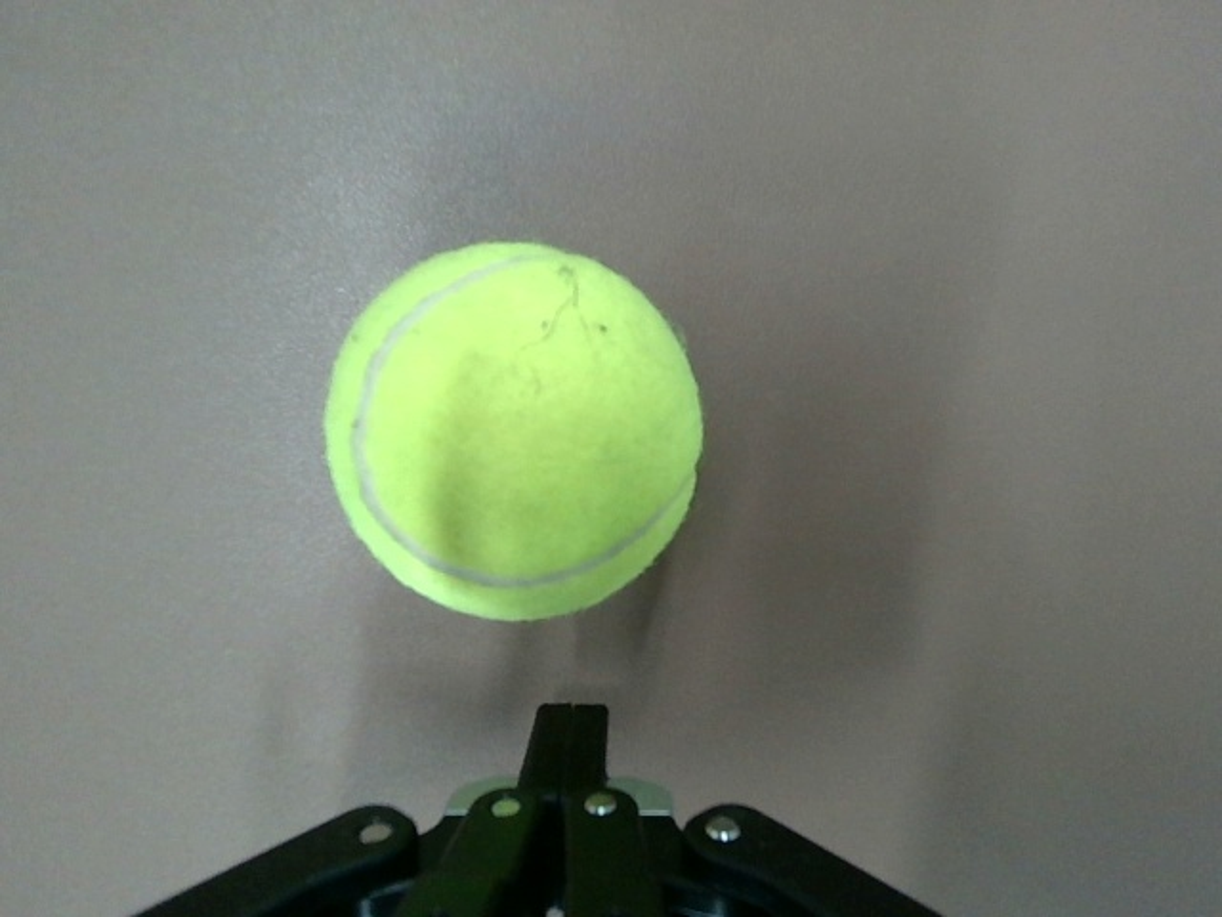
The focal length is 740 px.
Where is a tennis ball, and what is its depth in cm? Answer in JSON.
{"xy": [510, 430], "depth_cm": 10.4}
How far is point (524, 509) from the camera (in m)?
0.108
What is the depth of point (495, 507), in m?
0.107
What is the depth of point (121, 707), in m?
0.159
